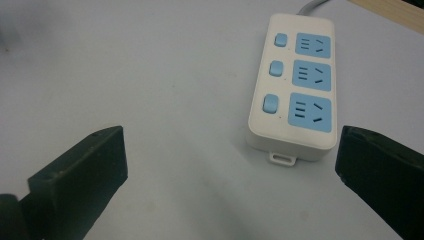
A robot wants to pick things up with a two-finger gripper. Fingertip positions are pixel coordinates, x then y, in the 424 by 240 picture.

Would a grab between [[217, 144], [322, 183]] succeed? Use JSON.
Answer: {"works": false, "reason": "slips"}

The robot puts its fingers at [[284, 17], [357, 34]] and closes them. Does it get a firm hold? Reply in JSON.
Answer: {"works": false, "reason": "misses"}

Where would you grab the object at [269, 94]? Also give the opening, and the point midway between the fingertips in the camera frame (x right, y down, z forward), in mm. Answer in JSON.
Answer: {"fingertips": [[247, 77], [337, 92]], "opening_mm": 90, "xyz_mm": [82, -36, 223]}

